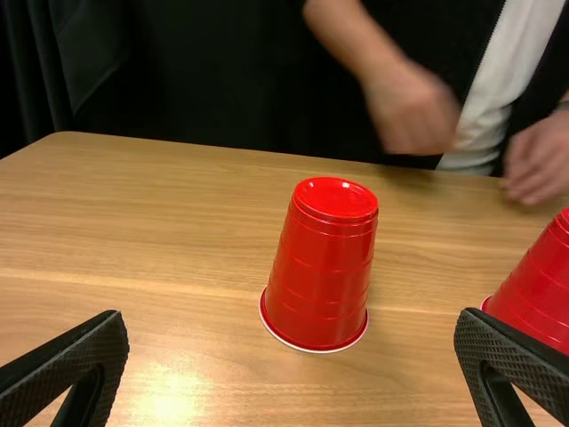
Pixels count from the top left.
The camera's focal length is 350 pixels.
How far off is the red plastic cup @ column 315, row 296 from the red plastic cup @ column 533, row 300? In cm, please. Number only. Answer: 17.5
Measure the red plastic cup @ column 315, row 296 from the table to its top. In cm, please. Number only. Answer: 11.6
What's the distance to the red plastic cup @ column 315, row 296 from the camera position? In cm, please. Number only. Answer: 24.6
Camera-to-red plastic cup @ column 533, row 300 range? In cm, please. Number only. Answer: 26.9
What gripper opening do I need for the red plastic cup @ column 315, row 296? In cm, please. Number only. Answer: 7.0
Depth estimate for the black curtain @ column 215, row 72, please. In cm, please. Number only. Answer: 63.2
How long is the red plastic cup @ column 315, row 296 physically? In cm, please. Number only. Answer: 13.3
